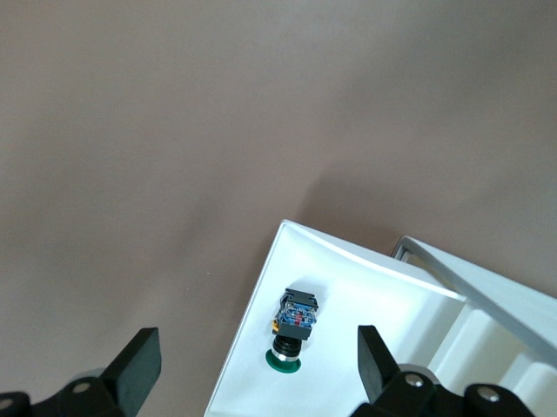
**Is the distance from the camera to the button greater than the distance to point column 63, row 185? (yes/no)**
no

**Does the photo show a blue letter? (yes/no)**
no

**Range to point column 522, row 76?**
about 38.9 centimeters

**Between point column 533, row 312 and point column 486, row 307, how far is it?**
about 5.7 centimeters

